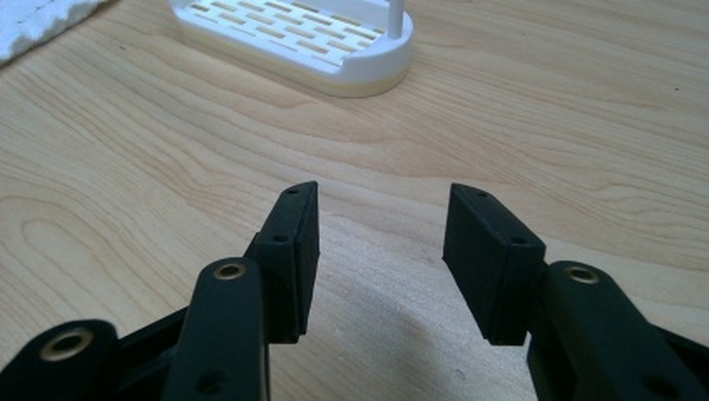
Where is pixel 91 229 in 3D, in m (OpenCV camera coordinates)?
(-0.111, 0.012, 0.152)

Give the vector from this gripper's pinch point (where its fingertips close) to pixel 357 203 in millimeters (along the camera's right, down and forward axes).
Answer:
(-7, -5, 46)

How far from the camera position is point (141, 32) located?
0.245 metres

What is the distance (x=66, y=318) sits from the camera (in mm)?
130

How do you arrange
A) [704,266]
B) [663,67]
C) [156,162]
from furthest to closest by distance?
[663,67]
[156,162]
[704,266]

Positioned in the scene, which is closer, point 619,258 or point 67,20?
point 619,258

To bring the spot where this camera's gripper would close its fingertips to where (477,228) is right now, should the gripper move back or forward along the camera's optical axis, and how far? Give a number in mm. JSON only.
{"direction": "back", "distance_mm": 28}

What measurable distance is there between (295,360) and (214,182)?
8.8 cm

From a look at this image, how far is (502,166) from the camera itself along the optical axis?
0.559 feet

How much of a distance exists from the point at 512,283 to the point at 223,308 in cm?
5.6

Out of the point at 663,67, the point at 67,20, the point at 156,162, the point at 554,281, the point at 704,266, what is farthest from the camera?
the point at 67,20

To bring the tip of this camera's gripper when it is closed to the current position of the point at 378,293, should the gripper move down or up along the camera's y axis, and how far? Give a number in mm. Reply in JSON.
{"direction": "down", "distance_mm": 28}

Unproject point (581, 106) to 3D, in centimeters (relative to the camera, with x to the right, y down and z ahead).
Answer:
(12.3, -5.1, 19.6)

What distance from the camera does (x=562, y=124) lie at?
0.187m

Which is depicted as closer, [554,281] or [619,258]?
[554,281]

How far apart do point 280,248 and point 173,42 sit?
8.80 inches

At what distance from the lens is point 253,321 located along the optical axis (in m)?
0.059

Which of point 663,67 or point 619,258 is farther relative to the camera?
point 663,67

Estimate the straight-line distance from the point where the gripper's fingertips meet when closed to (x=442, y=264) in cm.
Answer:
4.3

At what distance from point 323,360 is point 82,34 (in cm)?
27.1

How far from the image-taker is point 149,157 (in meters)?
0.176

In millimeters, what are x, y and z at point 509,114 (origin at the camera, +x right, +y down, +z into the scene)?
(82, -45, 192)

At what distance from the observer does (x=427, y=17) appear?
25.3 cm

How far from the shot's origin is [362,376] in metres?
0.118

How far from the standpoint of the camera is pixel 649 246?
144mm
